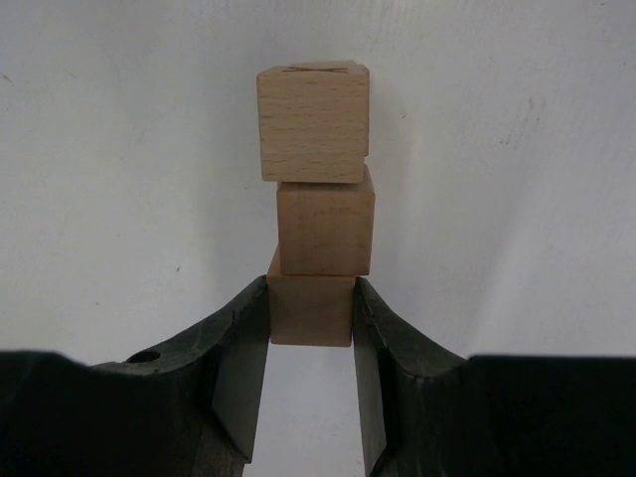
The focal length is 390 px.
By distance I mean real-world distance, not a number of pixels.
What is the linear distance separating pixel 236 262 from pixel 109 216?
0.081m

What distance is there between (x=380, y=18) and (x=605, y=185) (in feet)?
0.515

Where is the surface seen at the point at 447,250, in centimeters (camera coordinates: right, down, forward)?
(7.5, 0.9, 24.2)

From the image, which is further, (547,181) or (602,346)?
(602,346)

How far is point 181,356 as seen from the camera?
0.074 m

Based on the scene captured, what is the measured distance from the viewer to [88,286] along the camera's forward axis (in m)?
0.263

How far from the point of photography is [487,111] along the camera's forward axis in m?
0.204

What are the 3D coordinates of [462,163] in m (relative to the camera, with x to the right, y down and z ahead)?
(0.076, -0.041, 0.217)

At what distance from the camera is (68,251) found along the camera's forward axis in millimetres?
251

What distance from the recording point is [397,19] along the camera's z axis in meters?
0.186

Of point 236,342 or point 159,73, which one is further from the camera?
point 159,73

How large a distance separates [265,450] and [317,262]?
27.5cm

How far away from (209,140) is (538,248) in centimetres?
20.6

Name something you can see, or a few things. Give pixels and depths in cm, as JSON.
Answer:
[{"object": "end block", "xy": [312, 124], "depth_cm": 10.8}]

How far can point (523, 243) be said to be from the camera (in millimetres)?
239

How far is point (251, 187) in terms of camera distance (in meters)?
0.227

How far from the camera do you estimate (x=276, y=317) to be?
0.473 ft

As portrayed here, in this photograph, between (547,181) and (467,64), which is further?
(547,181)
